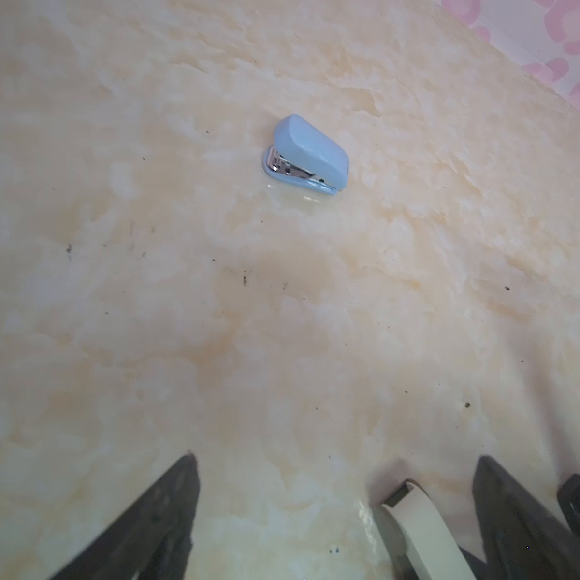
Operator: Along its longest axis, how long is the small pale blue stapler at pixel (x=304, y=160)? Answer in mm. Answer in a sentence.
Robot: The overall length of the small pale blue stapler at pixel (x=304, y=160) works out to 55 millimetres.
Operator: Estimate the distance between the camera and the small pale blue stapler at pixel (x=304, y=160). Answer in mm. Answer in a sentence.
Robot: As far as I can tell, the small pale blue stapler at pixel (x=304, y=160) is 223 millimetres from the camera.
